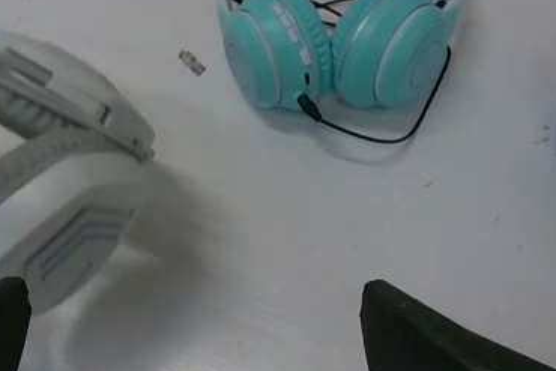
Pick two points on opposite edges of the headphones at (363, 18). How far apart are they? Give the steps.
Actual size ≈ 15.9 cm
Endpoints: (220, 18), (457, 18)
Size in the image = 457 - 220 = 237 px
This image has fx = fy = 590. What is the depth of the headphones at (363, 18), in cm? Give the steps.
Distance = focal length × actual size / size in the image = 590 × 15.9 / 237 = 39.6 cm
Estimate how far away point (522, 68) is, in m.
0.414
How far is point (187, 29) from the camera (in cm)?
48.5
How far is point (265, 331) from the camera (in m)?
0.359
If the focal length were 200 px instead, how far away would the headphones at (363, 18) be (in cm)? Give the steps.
Distance = focal length × actual size / size in the image = 200 × 15.9 / 237 = 13.4 cm
